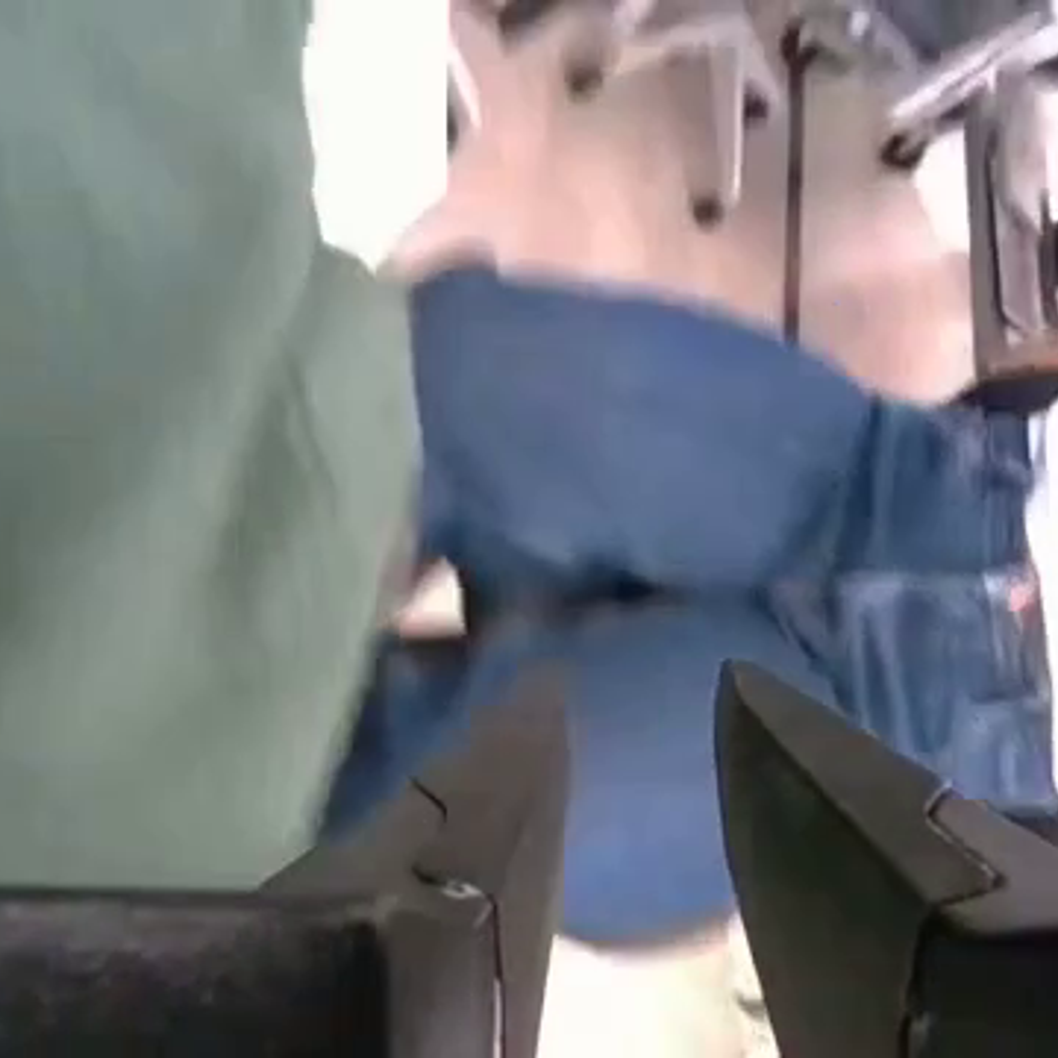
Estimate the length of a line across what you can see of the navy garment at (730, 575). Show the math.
Physical size: about 40.0 cm
Endpoints: (671, 933), (770, 336)
Size in the image = sqrt((770 - 671)^2 + (933 - 336)^2) = 605 px
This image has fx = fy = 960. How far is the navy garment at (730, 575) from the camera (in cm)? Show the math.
Depth = focal length * physical size / size in the image = 960 * 40.0 / 605 = 63.5 cm
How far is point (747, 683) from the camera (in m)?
0.098
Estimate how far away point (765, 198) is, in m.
2.261
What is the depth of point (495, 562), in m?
0.545
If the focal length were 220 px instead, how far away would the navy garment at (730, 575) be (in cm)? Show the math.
Depth = focal length * physical size / size in the image = 220 * 40.0 / 605 = 14.5 cm
